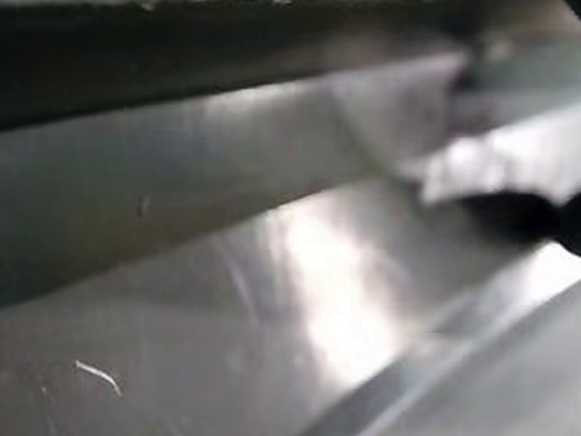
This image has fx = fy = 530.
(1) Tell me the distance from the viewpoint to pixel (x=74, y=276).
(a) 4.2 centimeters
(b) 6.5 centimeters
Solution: (b)
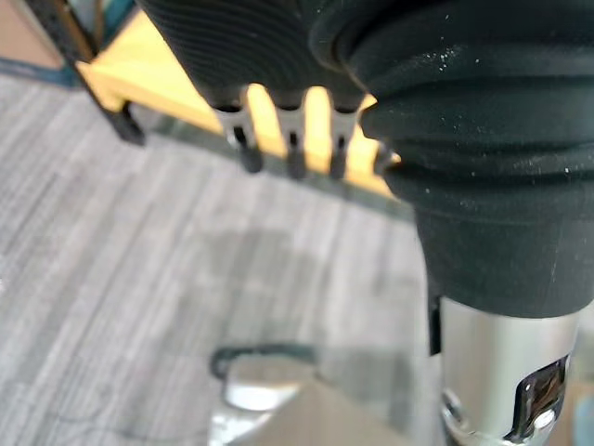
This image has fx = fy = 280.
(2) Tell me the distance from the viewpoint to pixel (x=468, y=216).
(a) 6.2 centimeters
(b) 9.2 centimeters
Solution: (a)
